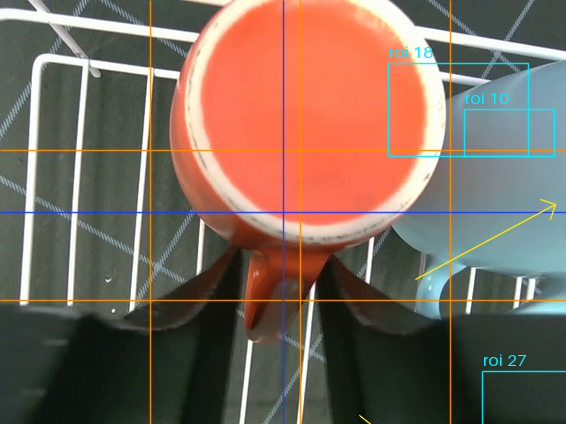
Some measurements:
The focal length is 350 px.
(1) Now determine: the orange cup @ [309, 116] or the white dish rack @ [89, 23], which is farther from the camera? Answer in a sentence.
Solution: Of the orange cup @ [309, 116] and the white dish rack @ [89, 23], the more distant from the viewpoint is the white dish rack.
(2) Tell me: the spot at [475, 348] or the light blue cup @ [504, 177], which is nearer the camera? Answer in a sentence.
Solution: Comparing the spot at [475, 348] with the light blue cup @ [504, 177], the nearer to the camera is the spot at [475, 348].
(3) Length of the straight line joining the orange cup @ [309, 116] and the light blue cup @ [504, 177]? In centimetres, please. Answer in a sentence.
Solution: The actual distance between the orange cup @ [309, 116] and the light blue cup @ [504, 177] is close to 6.5 centimeters.
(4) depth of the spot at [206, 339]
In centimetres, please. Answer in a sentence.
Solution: Looking through the camera, the spot at [206, 339] is about 8.3 centimeters away.
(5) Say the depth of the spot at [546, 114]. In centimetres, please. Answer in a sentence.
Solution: The scene depth at the spot at [546, 114] is 9.5 centimeters.
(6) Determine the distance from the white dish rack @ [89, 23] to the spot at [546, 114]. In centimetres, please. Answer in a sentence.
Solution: The 3D distance between the white dish rack @ [89, 23] and the spot at [546, 114] comes to 15.8 centimeters.
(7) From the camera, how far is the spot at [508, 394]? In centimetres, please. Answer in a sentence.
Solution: The distance between the camera and the spot at [508, 394] comes out to 3.0 centimeters.
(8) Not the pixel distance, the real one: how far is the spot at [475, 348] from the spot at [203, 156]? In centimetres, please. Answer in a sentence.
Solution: The direct distance between the spot at [475, 348] and the spot at [203, 156] works out to 6.1 centimeters.
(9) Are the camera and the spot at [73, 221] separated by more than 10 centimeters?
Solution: Yes.
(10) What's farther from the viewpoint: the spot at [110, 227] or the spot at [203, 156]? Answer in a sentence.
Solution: Between the spot at [110, 227] and the spot at [203, 156], the one lying at greater depth is the spot at [110, 227].
